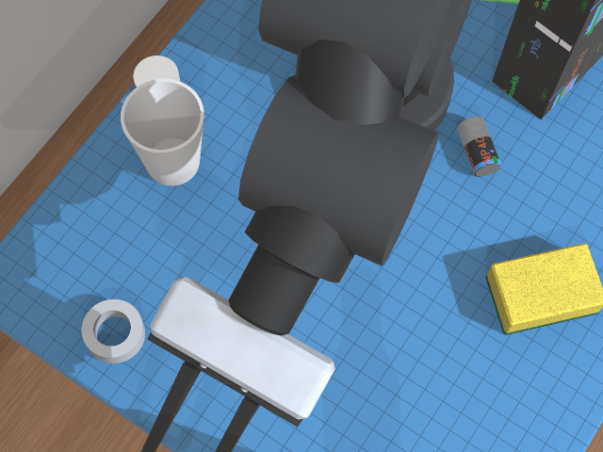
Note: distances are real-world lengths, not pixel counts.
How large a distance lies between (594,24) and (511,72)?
0.114 meters

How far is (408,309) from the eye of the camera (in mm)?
974

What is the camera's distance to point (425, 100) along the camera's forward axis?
3.322 feet

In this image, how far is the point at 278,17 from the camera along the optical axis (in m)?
0.744

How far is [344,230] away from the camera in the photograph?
2.446ft

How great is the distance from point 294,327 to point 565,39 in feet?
1.105

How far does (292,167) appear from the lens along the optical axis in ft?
2.415

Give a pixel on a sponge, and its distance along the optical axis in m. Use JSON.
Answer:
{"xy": [545, 288], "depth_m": 0.947}

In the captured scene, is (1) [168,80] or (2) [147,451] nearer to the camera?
(2) [147,451]

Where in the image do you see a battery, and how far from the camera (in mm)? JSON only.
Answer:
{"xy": [479, 146], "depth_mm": 1006}

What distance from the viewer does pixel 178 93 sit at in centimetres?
96.4

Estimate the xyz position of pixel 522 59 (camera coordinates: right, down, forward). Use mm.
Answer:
(199, -150, 994)

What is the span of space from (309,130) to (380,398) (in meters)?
0.302

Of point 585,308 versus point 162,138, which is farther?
point 162,138

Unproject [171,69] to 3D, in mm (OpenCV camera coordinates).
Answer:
(-121, -147, 1035)

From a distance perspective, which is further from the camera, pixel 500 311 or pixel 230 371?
pixel 500 311

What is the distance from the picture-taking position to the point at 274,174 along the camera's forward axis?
0.742 m

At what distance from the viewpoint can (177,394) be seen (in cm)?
79.6

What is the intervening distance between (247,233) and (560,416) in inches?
13.55
